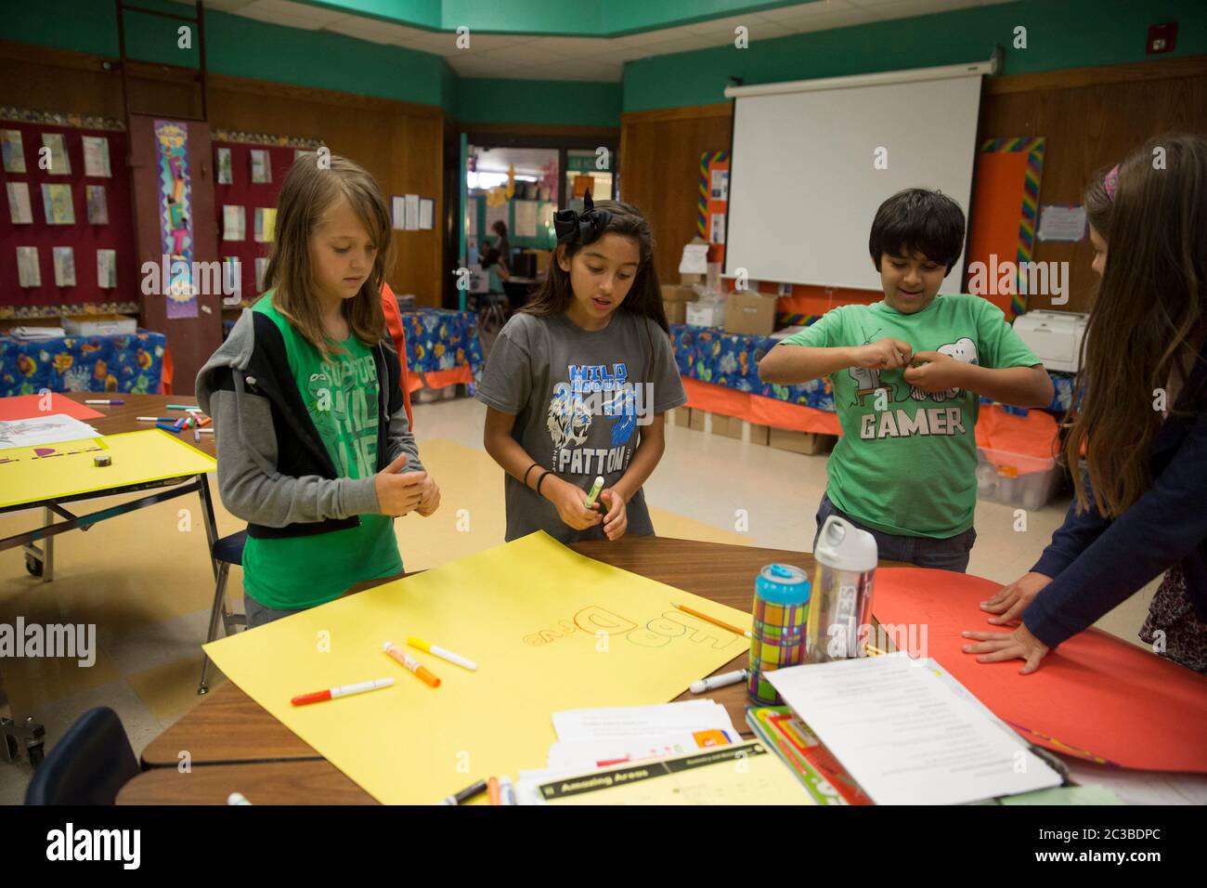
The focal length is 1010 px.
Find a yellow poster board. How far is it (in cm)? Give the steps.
Location: (514, 647)
Edge pixels: (258, 701), (746, 619)
Apparent size = √((746 − 258)² + (701 − 619)²) = 495 px
True size ≈ 69.8 cm
Depth = focal length × true size ÷ apparent size = 1010 × 69.8 ÷ 495 = 142.4 cm
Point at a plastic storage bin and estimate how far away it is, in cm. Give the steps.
Location: (1017, 478)
Edge pixels: (977, 471), (1058, 486)
Apparent size = √((1058 − 977)² + (486 − 471)²) = 82 px
True size ≈ 32.5 cm
Depth = focal length × true size ÷ apparent size = 1010 × 32.5 ÷ 82 = 400.3 cm
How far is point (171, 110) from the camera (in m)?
4.623
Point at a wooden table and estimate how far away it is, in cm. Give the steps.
Location: (310, 778)
Edge pixels: (123, 803), (811, 555)
Apparent size = √((811 − 123)² + (803 − 555)²) = 731 px
True size ≈ 91.9 cm
Depth = focal length × true size ÷ apparent size = 1010 × 91.9 ÷ 731 = 127.0 cm
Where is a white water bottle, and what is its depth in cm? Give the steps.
Location: (840, 591)
Edge pixels: (828, 661), (850, 522)
Apparent size = √((850 − 828)² + (661 − 522)²) = 141 px
True size ≈ 18.9 cm
Depth = focal length × true size ÷ apparent size = 1010 × 18.9 ÷ 141 = 135.4 cm
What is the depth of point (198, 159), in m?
4.611
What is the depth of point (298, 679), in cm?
136.9
